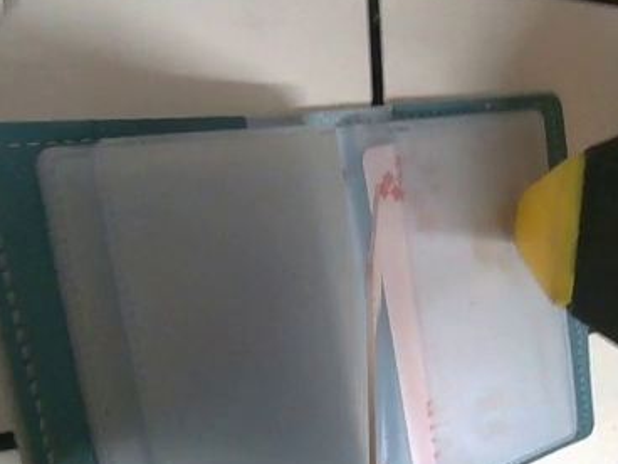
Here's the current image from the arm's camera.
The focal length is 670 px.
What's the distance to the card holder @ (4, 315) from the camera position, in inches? Depth: 5.1 in.
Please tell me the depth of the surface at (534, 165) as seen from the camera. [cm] Looks like 18.9 cm.
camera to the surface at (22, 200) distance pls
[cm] It's roughly 13.1 cm from the lens.
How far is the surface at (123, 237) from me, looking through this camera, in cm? Maybe 13.9 cm.
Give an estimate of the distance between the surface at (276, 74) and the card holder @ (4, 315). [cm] Just about 7.6 cm.
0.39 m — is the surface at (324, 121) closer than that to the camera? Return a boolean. True
